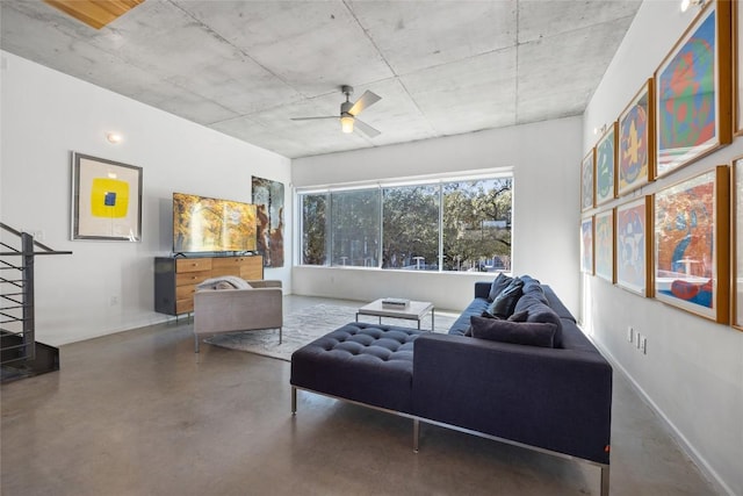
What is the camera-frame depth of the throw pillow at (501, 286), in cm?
363.5
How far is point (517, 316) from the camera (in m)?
1.937
